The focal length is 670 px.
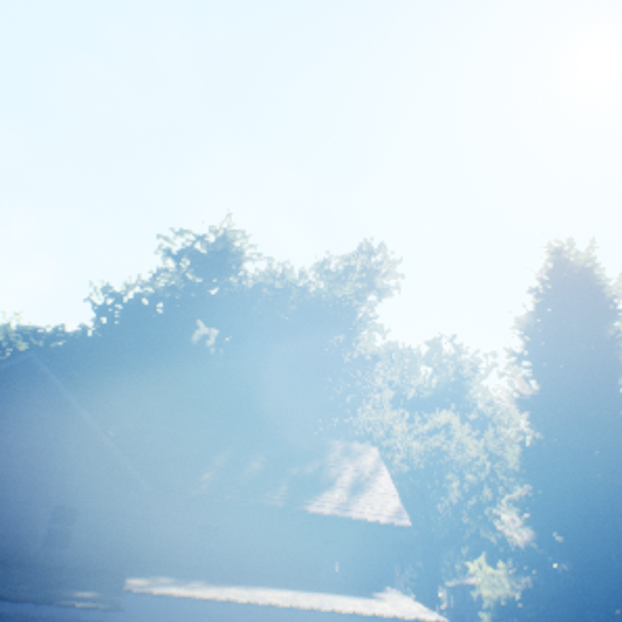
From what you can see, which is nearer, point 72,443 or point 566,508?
point 566,508

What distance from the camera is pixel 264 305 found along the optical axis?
43902 mm

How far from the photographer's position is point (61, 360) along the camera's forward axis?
128 ft

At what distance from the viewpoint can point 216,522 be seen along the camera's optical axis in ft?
84.0

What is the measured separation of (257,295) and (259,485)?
1832 centimetres

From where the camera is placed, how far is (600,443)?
63.8ft

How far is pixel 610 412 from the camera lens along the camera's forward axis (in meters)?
18.4

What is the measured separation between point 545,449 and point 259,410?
1954cm

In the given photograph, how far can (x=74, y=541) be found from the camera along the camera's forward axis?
79.4 ft

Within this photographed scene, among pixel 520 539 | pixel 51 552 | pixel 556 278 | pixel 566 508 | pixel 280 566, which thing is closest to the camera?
pixel 566 508

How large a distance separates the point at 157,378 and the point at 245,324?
251 inches

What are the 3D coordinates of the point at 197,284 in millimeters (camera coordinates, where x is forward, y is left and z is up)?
(49787, 7965, 1654)

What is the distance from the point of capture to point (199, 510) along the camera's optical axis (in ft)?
84.1

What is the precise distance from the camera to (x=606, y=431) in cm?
1812

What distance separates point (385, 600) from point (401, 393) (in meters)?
43.3

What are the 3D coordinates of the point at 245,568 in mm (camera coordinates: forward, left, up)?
(25264, 2326, -9776)

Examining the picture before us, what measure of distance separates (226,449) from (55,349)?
18131 millimetres

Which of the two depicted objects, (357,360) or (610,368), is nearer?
(610,368)

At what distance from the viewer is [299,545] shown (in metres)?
26.1

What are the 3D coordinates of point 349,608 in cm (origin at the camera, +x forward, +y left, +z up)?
(2110, -132, -958)

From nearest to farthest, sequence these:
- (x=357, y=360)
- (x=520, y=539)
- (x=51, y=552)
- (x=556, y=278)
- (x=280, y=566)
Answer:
(x=520, y=539), (x=556, y=278), (x=51, y=552), (x=280, y=566), (x=357, y=360)

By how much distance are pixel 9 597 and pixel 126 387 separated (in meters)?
22.0
